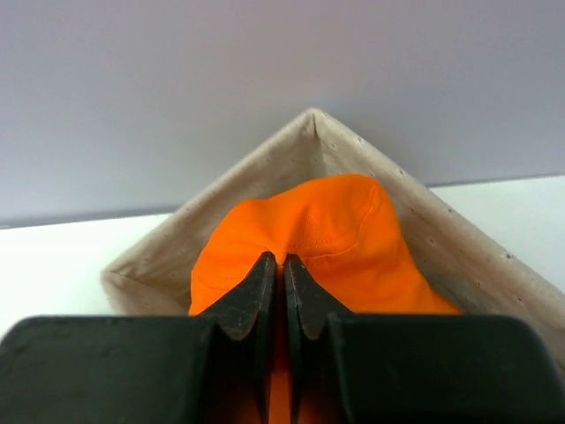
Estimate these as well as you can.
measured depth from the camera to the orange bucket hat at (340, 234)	19.2 cm.
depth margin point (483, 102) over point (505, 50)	5.0 cm.
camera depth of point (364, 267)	19.2 cm.
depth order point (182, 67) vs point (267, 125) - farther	Point (267, 125).
